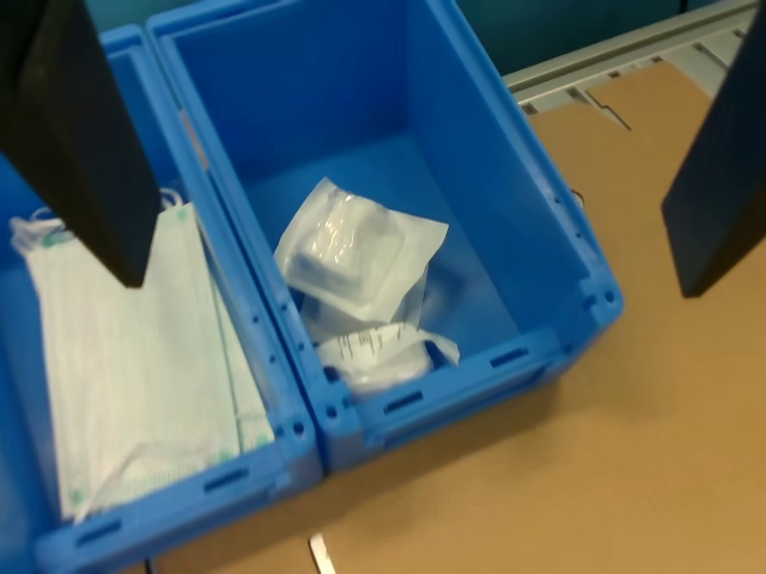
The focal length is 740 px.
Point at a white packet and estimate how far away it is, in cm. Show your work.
Pixel: (354, 254)
Endpoints: (294, 218), (417, 279)
Span in the image = √((417 − 294)² + (279 − 218)²) = 137 px
Real span ≈ 7.9 cm
Depth = focal length × real span ÷ span in the image = 740 × 7.9 ÷ 137 = 42.7 cm
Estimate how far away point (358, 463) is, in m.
0.391
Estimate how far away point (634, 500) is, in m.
0.390
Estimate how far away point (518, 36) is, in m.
0.642
